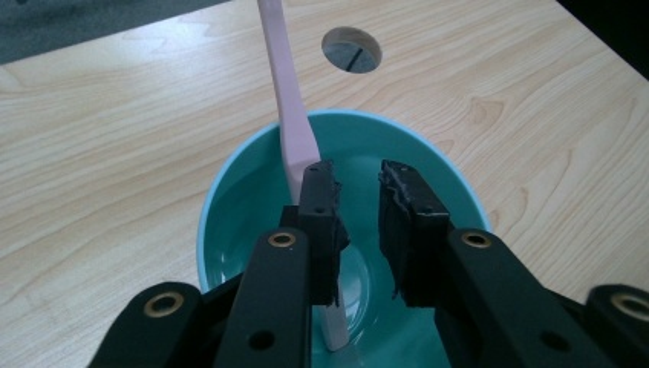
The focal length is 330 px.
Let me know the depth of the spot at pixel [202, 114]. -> 22.1 centimeters
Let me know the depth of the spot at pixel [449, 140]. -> 25.0 centimeters
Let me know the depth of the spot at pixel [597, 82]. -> 31.4 centimeters
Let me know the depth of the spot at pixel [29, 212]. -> 17.5 centimeters
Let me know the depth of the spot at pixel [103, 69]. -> 22.2 centimeters
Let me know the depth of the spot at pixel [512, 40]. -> 31.8 centimeters
